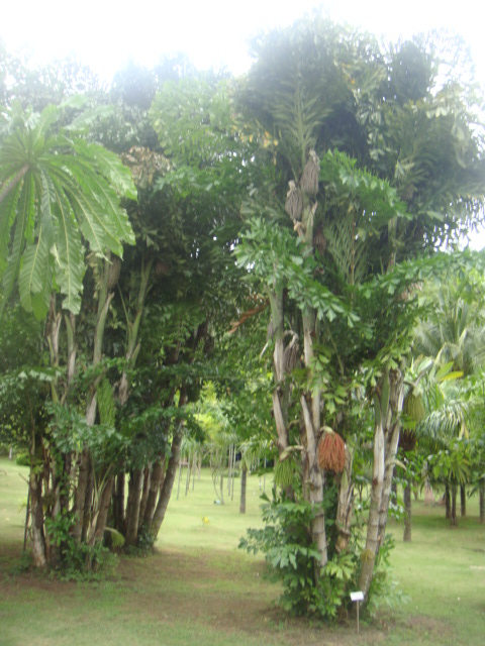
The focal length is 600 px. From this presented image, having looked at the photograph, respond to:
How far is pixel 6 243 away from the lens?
5.31 meters

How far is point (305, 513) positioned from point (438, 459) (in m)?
2.04

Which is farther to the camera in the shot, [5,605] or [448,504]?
[448,504]

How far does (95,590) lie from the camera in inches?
331

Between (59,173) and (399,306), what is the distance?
160 inches

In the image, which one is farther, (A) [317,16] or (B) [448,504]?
(B) [448,504]

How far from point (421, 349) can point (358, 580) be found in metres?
12.6

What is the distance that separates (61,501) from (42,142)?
6.12 meters

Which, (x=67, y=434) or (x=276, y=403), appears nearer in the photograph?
(x=276, y=403)

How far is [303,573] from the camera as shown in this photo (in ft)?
22.0

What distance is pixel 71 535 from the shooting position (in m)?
9.02

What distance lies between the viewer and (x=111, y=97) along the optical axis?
35.5ft

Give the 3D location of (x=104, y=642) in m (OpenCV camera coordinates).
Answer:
(-1.46, 3.38, 6.29)

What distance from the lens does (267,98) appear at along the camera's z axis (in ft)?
24.0

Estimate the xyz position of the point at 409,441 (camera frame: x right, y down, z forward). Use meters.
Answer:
(3.62, 2.57, 12.89)

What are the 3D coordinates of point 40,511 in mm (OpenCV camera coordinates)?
(-3107, 2905, 9172)

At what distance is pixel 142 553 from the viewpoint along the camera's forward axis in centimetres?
1132

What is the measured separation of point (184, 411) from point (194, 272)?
2.62m

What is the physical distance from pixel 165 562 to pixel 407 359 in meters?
6.05

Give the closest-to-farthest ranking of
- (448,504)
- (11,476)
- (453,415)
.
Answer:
1. (453,415)
2. (448,504)
3. (11,476)

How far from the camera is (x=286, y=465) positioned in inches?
268

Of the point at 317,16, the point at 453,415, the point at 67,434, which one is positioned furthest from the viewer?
the point at 453,415

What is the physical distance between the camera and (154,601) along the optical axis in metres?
8.17
